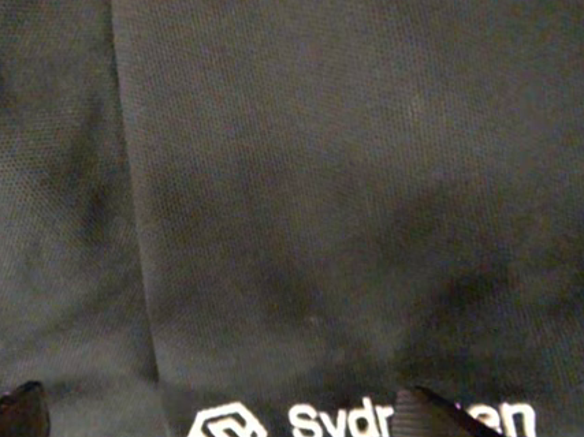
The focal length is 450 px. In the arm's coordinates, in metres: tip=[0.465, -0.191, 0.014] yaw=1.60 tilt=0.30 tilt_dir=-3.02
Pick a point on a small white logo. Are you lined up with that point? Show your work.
Small white logo: at (227, 434)
Spot straight below the gripper: (232, 374)
Gap right in the picture ≈ -0.001 m
Gap up in the picture ≈ -0.014 m
Picture right, in the arm's axes = (cos(yaw), sin(yaw)) = (cos(1.60), sin(1.60)) = (-0.029, 1.000)
Picture up, in the arm's axes = (-sin(yaw), cos(yaw)) = (-1.000, -0.029)
Move = gap right × picture right + gap up × picture up = -0.001 × (-0.029, 1.000) + (-0.014) × (-1.000, -0.029) = (0.014, -0.001) m
Goal = tip + move = (0.465, -0.191) + (0.014, -0.001) = (0.479, -0.192) m
Length of the move = √(0.014² + (-0.001)²) = 0.014 m
Lined up (within 0.02 m)? 0.014 < 0.02, so yes
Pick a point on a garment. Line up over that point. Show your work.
Garment: at (182, 208)
Spot straight below the gripper: (232, 374)
Gap right in the picture ≈ -0.013 m
Gap up in the picture ≈ 0.041 m
Picture right, in the arm's axes = (cos(yaw), sin(yaw)) = (cos(1.60), sin(1.60)) = (-0.029, 1.000)
Picture up, in the arm's axes = (-sin(yaw), cos(yaw)) = (-1.000, -0.029)
Move = gap right × picture right + gap up × picture up = -0.013 × (-0.029, 1.000) + 0.041 × (-1.000, -0.029) = (-0.041, -0.014) m
Goal = tip + move = (0.465, -0.191) + (-0.041, -0.014) = (0.424, -0.205) m
Length of the move = √((-0.041)² + (-0.014)²) = 0.043 m
Lined up to begin with (within 0.02 m)? 0.043 ≥ 0.02, so no
